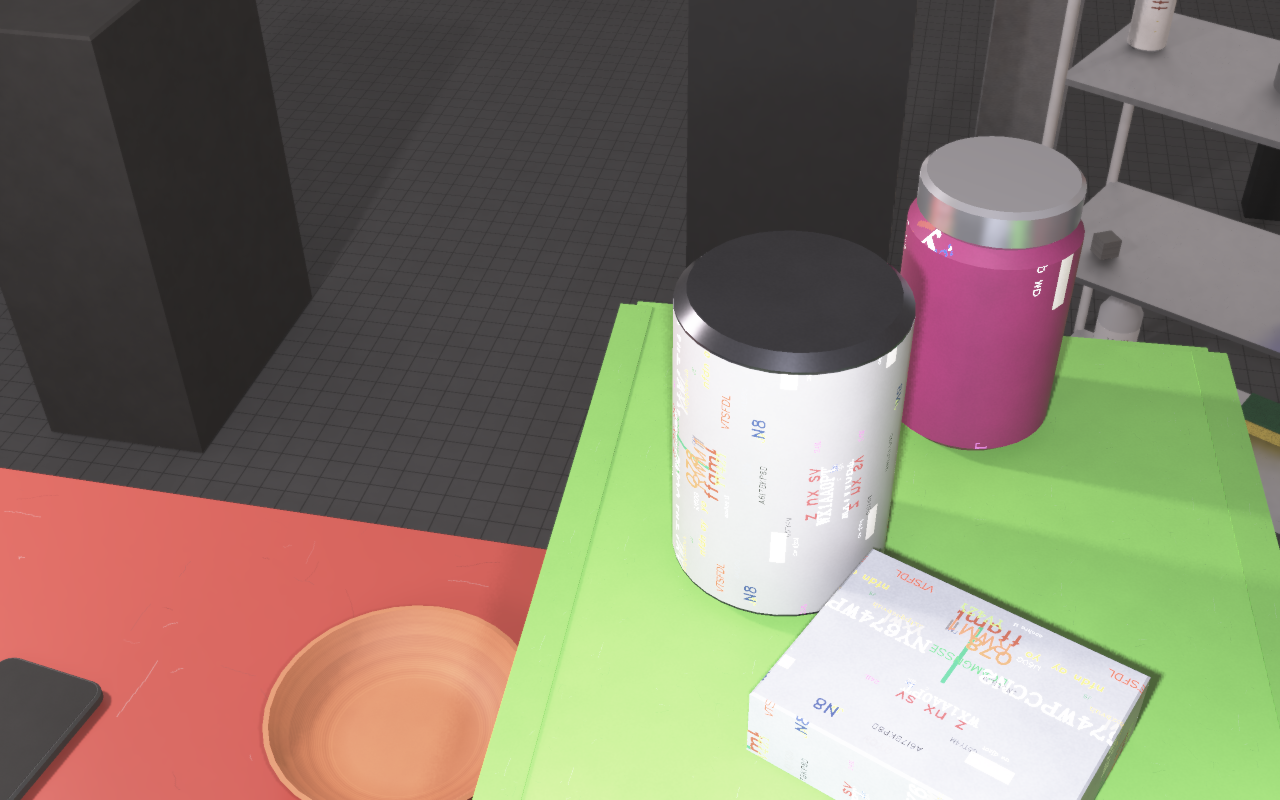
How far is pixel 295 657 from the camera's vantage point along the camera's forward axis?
811 millimetres

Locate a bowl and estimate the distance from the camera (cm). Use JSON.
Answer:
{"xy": [389, 707], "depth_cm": 81.4}

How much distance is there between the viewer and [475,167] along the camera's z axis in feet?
9.741

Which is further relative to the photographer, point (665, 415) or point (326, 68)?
point (326, 68)

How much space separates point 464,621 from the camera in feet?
2.736

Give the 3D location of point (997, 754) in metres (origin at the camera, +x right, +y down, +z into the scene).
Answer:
(0.100, 0.099, 0.397)

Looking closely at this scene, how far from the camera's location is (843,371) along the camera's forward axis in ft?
1.339

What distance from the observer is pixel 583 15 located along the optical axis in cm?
356.2

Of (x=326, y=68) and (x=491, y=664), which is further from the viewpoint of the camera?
(x=326, y=68)

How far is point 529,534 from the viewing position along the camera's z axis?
2109 mm

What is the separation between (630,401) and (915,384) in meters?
0.113

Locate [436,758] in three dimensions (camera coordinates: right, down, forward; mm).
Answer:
(-113, 198, 786)

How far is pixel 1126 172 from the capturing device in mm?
2919

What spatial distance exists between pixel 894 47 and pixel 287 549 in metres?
1.434

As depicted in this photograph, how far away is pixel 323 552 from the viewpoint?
91.9 centimetres

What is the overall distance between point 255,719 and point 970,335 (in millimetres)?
504

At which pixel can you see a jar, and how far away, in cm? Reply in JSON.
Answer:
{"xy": [989, 288], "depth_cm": 48.7}

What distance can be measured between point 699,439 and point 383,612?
1.464 feet

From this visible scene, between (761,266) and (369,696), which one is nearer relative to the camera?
(761,266)
